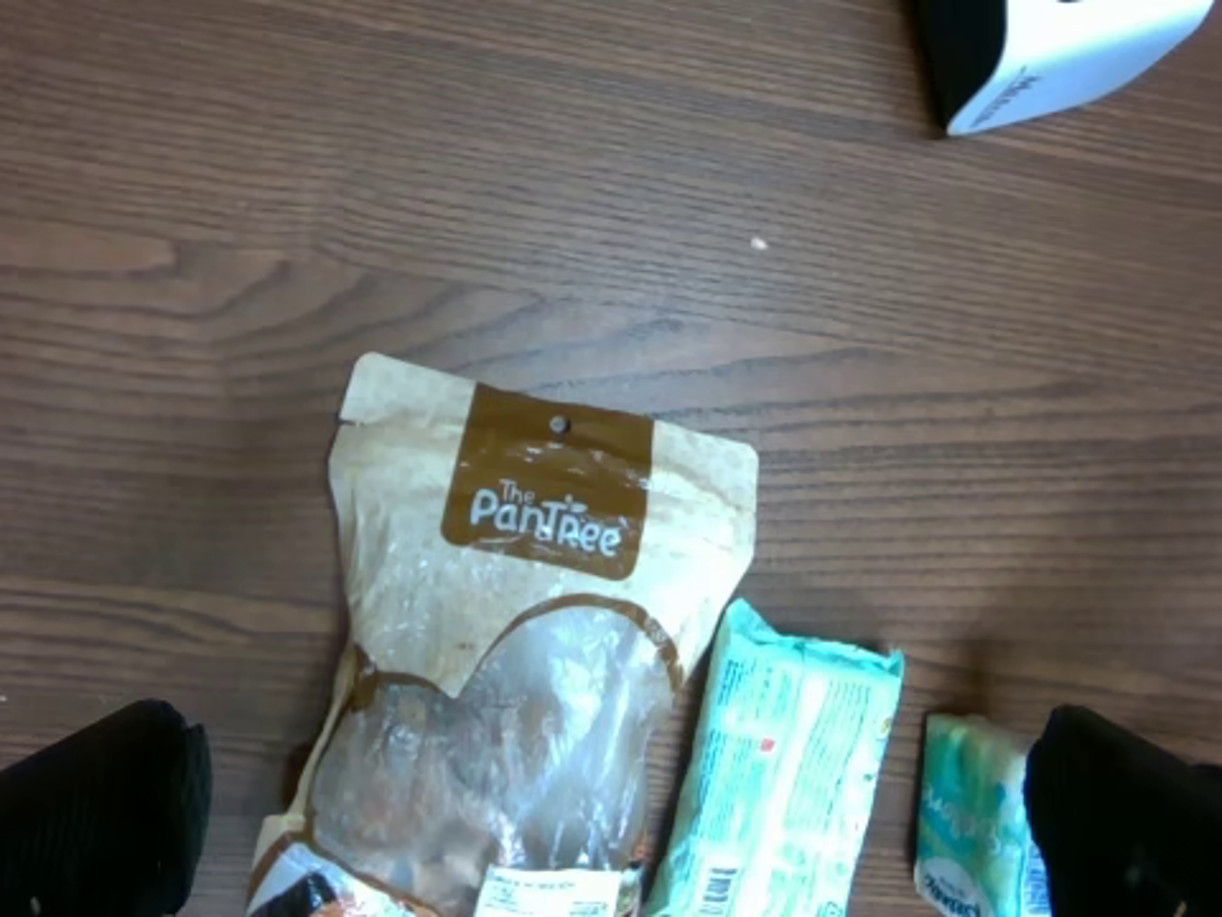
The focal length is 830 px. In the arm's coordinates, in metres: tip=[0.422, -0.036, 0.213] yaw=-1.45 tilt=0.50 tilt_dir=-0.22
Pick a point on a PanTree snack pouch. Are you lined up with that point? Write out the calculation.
PanTree snack pouch: pixel (551, 520)
Going straight down, the gripper lands at: (485, 565)
Gap right in the image ≈ 0.023 m
Gap up in the image ≈ 0.014 m
Image right, in the arm's axes = (cos(yaw), sin(yaw)) = (cos(-1.45), sin(-1.45)) = (0.121, -0.993)
Image up, in the arm's axes = (-sin(yaw), cos(yaw)) = (0.993, 0.121)
Move = gap right * image right + gap up * image up = 0.023 * (0.121, -0.993) + 0.014 * (0.993, 0.121) = (0.017, -0.021) m
Target = tip + move = (0.422, -0.036) + (0.017, -0.021) = (0.439, -0.057) m
Distance to move = sqrt(0.017^2 + (-0.021)^2) = 0.027 m
Lined up (within 0.02 m)? 0.027 >= 0.02, so no
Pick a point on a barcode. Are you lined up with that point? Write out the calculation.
Barcode: pixel (721, 877)
Going straight down, the gripper lands at: (485, 565)
Gap right in the image ≈ 0.089 m
Gap up in the image ≈ -0.117 m
Image right, in the arm's axes = (cos(yaw), sin(yaw)) = (cos(-1.45), sin(-1.45)) = (0.121, -0.993)
Image up, in the arm's axes = (-sin(yaw), cos(yaw)) = (0.993, 0.121)
Move = gap right * image right + gap up * image up = 0.089 * (0.121, -0.993) + (-0.117) * (0.993, 0.121) = (-0.105, -0.103) m
Target = tip + move = (0.422, -0.036) + (-0.105, -0.103) = (0.317, -0.139) m
Distance to move = sqrt((-0.105)^2 + (-0.103)^2) = 0.147 m
Lined up (within 0.02 m)? 0.147 >= 0.02, so no
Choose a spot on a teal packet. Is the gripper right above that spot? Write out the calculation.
Teal packet: pixel (800, 704)
Going straight down, the gripper lands at: (485, 565)
Gap right in the image ≈ 0.117 m
Gap up in the image ≈ -0.052 m
Image right, in the arm's axes = (cos(yaw), sin(yaw)) = (cos(-1.45), sin(-1.45)) = (0.121, -0.993)
Image up, in the arm's axes = (-sin(yaw), cos(yaw)) = (0.993, 0.121)
Move = gap right * image right + gap up * image up = 0.117 * (0.121, -0.993) + (-0.052) * (0.993, 0.121) = (-0.037, -0.122) m
Target = tip + move = (0.422, -0.036) + (-0.037, -0.122) = (0.385, -0.158) m
Distance to move = sqrt((-0.037)^2 + (-0.122)^2) = 0.127 m
Lined up (within 0.02 m)? 0.127 >= 0.02, so no
